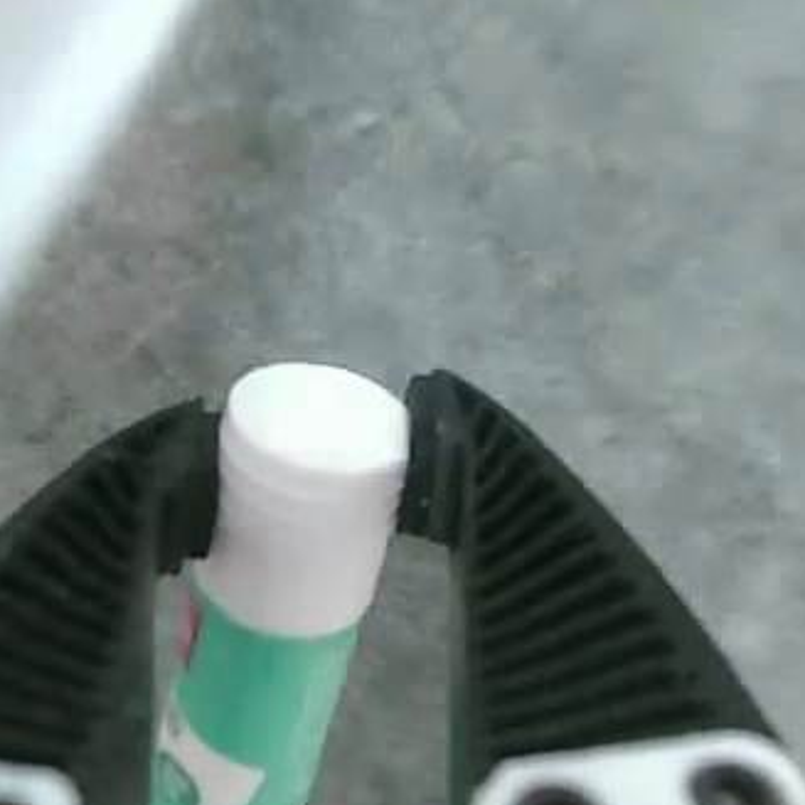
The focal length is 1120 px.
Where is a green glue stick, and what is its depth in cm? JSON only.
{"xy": [313, 439], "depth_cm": 12.3}
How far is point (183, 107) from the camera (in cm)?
14.9
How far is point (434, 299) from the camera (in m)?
0.157
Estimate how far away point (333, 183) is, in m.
0.152
